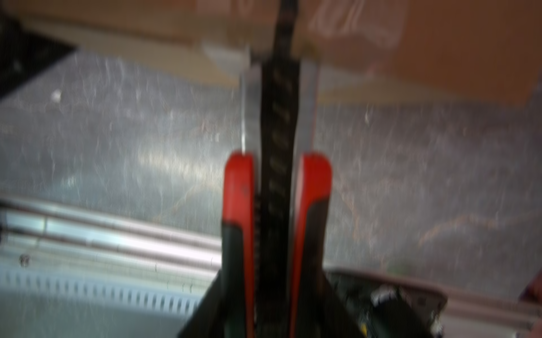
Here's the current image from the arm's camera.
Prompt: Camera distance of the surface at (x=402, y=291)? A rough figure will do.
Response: 28 centimeters

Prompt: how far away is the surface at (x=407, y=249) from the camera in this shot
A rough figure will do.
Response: 28 centimeters

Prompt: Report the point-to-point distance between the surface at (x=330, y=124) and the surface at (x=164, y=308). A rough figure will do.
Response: 32 centimeters

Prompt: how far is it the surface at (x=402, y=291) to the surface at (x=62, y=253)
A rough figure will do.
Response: 46 centimeters

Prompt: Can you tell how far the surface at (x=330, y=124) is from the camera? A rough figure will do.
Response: 22 centimeters

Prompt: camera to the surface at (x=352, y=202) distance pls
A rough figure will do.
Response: 25 centimeters

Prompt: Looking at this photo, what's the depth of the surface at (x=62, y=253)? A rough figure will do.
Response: 24 centimeters

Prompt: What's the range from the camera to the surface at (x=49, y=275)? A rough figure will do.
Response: 24 centimeters

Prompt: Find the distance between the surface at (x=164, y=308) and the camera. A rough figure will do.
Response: 27 centimeters

